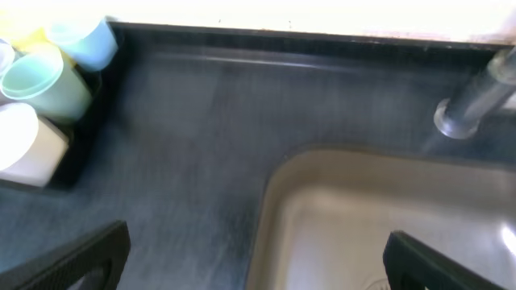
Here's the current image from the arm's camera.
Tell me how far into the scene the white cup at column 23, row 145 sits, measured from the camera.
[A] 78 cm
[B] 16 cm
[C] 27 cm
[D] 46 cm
C
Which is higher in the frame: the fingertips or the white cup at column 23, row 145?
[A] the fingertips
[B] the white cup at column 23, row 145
B
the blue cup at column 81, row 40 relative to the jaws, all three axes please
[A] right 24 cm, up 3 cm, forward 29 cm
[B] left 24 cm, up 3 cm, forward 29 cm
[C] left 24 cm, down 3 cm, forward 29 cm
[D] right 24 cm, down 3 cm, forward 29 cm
B
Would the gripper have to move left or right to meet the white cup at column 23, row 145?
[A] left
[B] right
A
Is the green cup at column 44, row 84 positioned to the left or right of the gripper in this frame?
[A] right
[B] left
B
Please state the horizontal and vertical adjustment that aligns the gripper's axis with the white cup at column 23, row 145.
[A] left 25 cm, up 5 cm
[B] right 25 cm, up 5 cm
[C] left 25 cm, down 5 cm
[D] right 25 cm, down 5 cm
C
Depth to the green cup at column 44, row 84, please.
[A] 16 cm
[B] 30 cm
B
